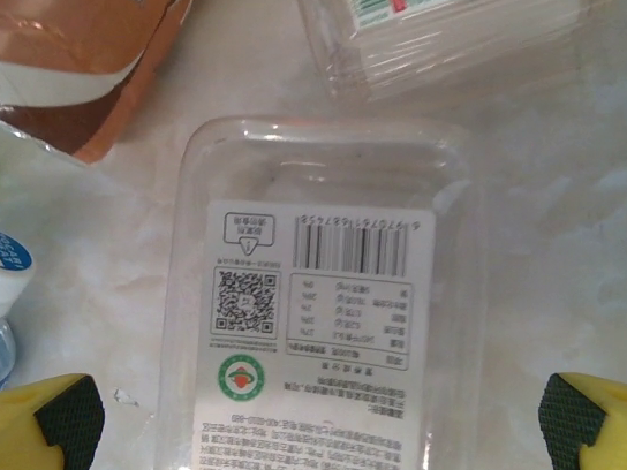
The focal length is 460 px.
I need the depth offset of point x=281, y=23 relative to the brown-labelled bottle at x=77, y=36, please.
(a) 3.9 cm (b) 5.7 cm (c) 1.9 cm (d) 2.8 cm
(a) 3.9 cm

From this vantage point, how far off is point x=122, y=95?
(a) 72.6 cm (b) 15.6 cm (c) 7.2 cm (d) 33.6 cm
(b) 15.6 cm

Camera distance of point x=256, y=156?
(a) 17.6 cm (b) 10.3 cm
(a) 17.6 cm

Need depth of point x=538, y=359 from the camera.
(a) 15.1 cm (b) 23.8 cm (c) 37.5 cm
(a) 15.1 cm

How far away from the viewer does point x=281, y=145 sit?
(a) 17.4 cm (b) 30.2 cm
(a) 17.4 cm

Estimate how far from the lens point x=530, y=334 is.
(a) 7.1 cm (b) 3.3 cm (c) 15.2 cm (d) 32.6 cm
(c) 15.2 cm

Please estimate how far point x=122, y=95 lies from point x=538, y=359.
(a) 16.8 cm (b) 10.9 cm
(a) 16.8 cm

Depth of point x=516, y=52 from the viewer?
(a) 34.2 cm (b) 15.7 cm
(b) 15.7 cm

